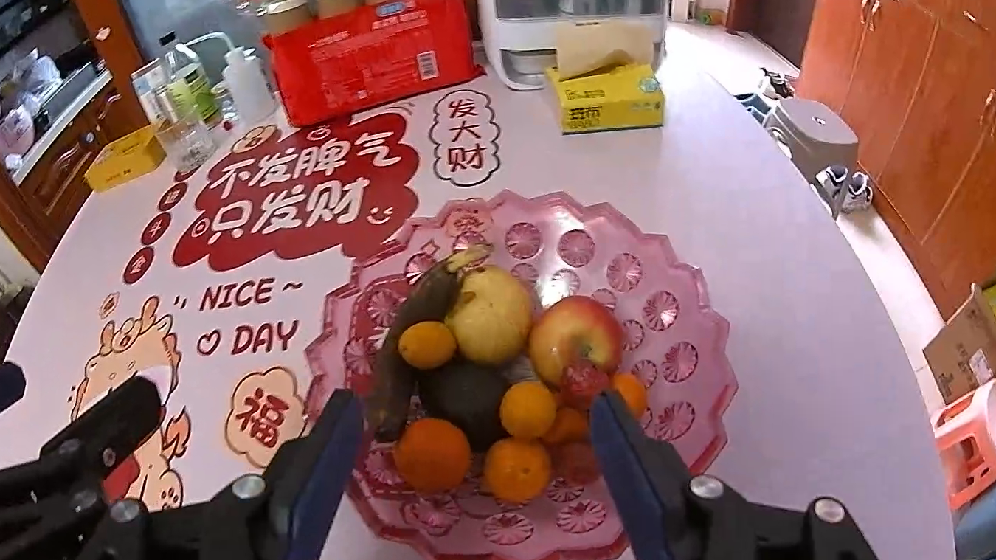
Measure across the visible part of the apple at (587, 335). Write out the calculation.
Physical size: about 6.2 cm
Edge pixels: (528, 349), (621, 328)
Size in pixels = sqrt((621 - 528)^2 + (349 - 328)^2) = 95 px
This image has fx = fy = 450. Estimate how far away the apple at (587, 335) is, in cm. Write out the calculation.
Distance = focal length * physical size / size in pixels = 450 * 6.2 / 95 = 29.4 cm
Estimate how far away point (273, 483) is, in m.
0.077
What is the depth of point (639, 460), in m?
0.084
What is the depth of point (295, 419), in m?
0.330
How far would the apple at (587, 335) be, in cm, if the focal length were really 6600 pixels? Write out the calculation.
Distance = focal length * physical size / size in pixels = 6600 * 6.2 / 95 = 430.7 cm
